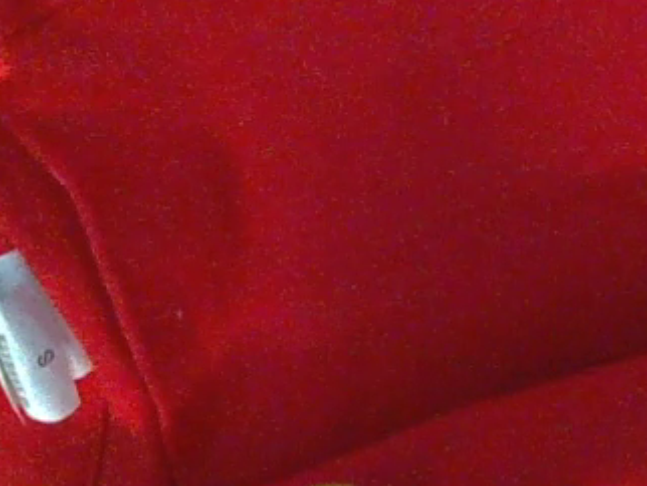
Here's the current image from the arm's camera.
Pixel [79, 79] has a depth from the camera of 13.4 cm.
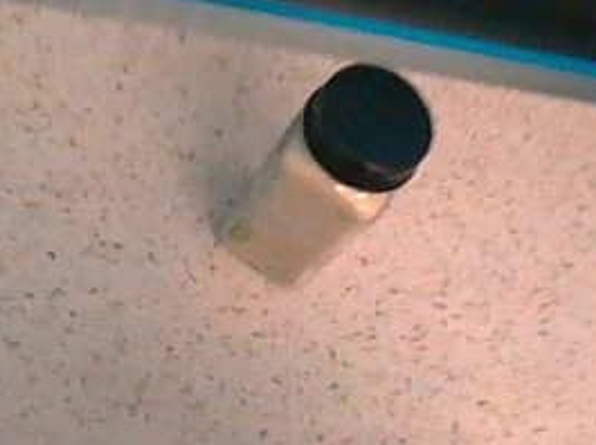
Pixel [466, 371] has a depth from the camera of 38.6 cm.
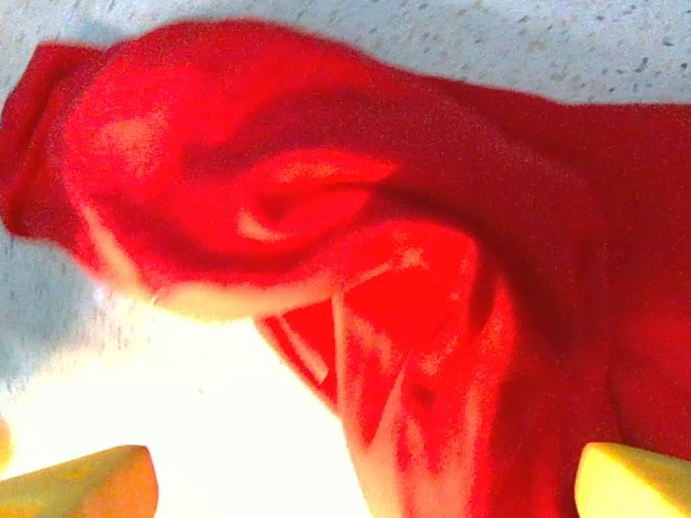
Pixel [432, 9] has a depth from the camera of 20.2 cm.
